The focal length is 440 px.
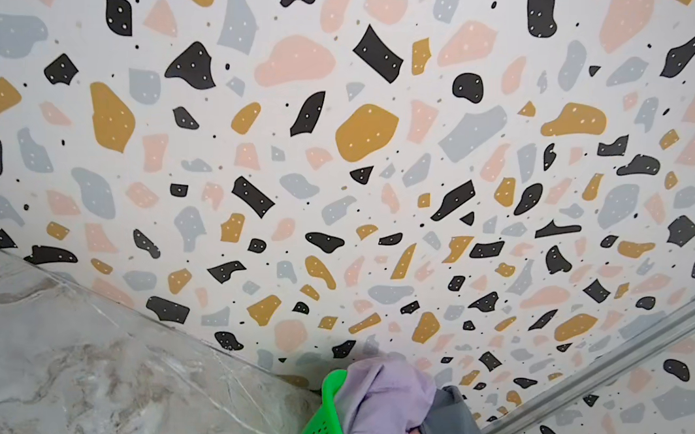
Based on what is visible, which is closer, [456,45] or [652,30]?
[456,45]

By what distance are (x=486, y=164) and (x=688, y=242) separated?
14.18 inches

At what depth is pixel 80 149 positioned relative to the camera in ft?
1.35

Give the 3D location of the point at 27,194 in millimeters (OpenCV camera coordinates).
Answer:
(-332, -22, 421)

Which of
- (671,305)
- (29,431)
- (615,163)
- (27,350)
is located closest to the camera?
(29,431)

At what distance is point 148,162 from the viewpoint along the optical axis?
1.438 feet

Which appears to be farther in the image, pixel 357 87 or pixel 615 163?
pixel 615 163

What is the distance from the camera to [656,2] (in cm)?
49.0

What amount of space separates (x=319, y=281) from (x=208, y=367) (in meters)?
0.18

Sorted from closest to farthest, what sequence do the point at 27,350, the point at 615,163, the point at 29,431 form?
the point at 29,431, the point at 27,350, the point at 615,163

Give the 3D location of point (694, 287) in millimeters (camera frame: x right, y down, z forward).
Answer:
(526, 110, 753)

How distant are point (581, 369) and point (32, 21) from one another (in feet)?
2.98

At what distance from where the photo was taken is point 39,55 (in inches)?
14.36

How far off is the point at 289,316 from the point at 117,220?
0.26 m

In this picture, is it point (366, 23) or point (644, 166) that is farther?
point (644, 166)

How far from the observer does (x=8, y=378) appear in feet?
1.11

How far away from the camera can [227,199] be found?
0.48 meters

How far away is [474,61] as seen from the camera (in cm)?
47.3

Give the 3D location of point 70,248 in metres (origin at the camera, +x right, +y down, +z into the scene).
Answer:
(-0.318, 0.034, 0.464)

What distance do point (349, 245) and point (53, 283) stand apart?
34.5cm

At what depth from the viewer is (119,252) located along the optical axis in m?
0.48

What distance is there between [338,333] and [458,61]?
369 mm

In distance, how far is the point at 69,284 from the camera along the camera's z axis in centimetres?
45.5
